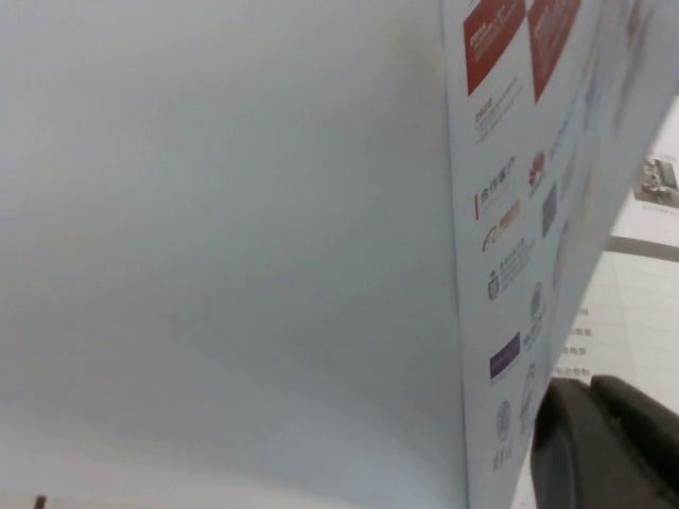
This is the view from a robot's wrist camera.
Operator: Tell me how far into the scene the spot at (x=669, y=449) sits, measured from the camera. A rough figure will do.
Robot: Depth: 0.08 metres.
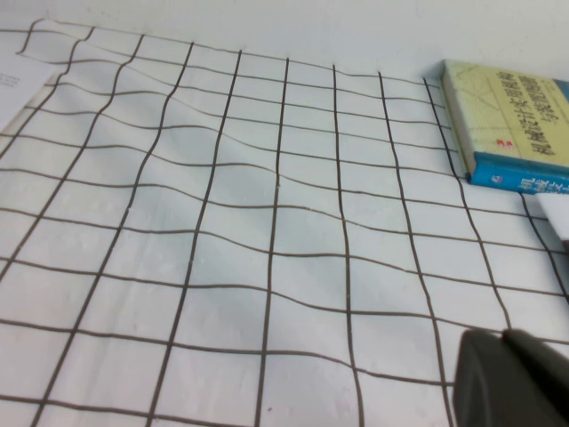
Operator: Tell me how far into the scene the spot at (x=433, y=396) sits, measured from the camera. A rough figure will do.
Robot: Depth: 0.28 metres.
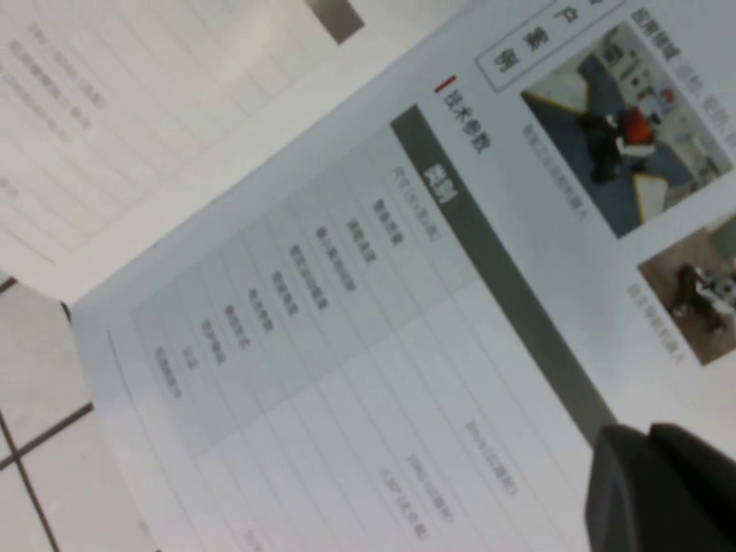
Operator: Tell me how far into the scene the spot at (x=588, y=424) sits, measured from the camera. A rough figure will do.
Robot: Depth: 0.16 metres.
